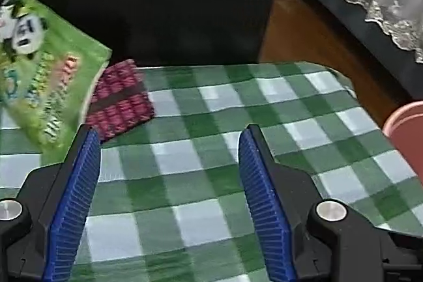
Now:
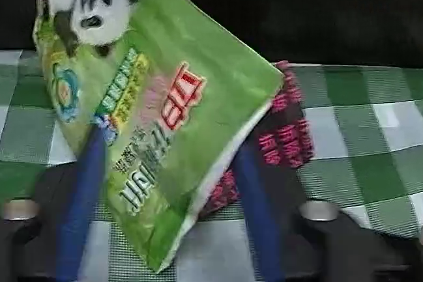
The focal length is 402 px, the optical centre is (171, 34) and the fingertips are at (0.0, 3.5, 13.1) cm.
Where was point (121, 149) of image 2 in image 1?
[43, 107]
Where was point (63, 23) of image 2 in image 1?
[8, 45]
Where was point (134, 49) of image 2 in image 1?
[46, 52]
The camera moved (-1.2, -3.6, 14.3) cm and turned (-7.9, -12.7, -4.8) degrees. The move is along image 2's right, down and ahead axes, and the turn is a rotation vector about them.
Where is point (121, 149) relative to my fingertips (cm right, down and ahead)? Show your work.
Same point in image 1: (43, 107)
Lens distortion: small
With the camera's turn undone = (43, 107) rotated by (7.9, 12.7, 4.8) degrees = (134, 42)
Parallax in y = 42 - 149 = -107 px
Pixels from centre = 42 - 34 = 8 px
Depth = (focal length · move down - pixels from centre · move ahead) / parallax = (402 · (-3.6) - 8 · 14.3) / (-107) = (-1447.2 - 114.4) / (-107) = -1561.6 / (-107) = 14.6 cm
Right of the camera ≈ -1.9 cm
Down from the camera ≈ 4.4 cm
Offset = (right, down, depth) - fingertips = (-1.9, 4.4, 14.6) - (0.0, 3.5, 13.1) = (-1.9, 0.9, 1.5) cm
If I closed now, would that point be between the fingertips? maybe
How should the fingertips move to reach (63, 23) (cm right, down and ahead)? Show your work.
Same point in image 1: (8, 45)
Lens distortion: too large to triangulate
Estimated depth ≈ 16.5 cm
Right of the camera = (x - centre x) · depth / focal length = (63 - 171) · 16.5 / 402 = -4.4 cm
Down from the camera = (y - centre y) · depth / focal length = (23 - 34) · 16.5 / 402 = -0.5 cm
Offset = (right, down, depth) - fingertips = (-4.4, -0.5, 16.5) - (0.0, 3.5, 13.1) = (-4.4, -4.0, 3.4) cm
If I closed now, would that point be between the fingertips? no
